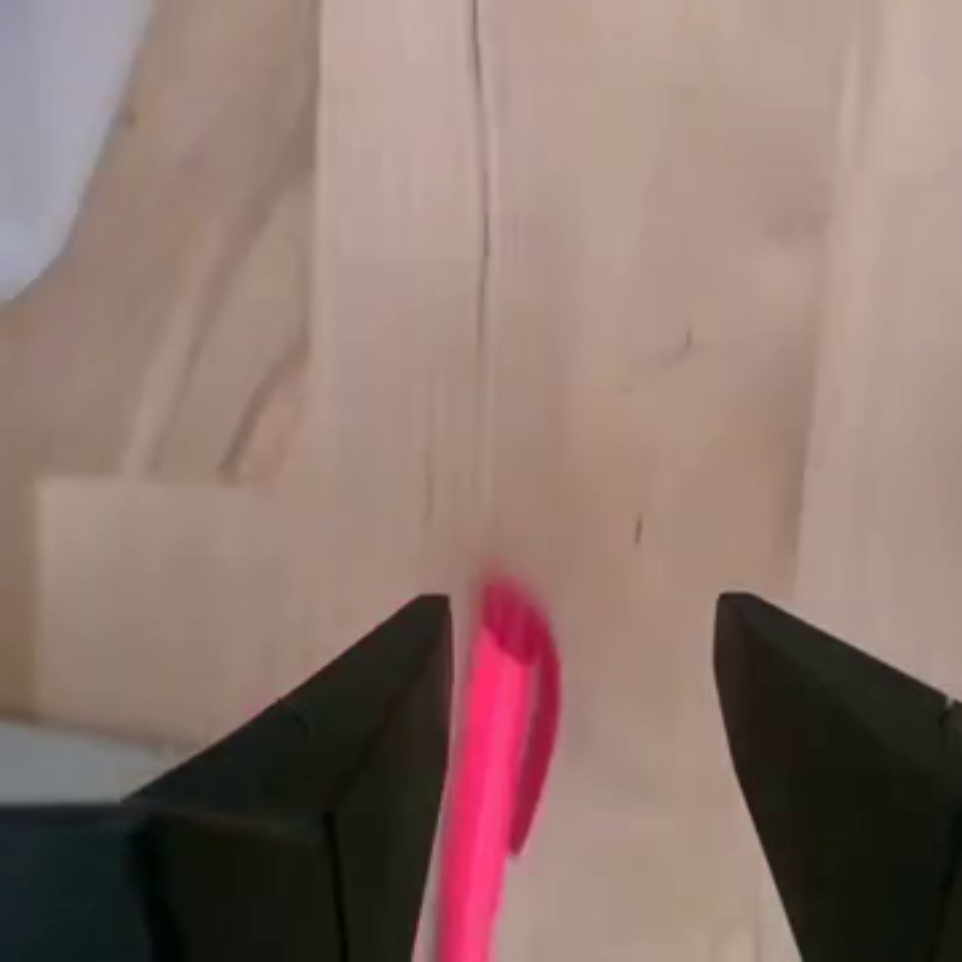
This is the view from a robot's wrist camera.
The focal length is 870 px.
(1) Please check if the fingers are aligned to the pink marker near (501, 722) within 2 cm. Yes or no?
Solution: No
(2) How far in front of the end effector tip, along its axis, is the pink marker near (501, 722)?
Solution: ~3.8 cm
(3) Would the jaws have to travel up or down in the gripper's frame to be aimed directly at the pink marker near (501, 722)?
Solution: Down
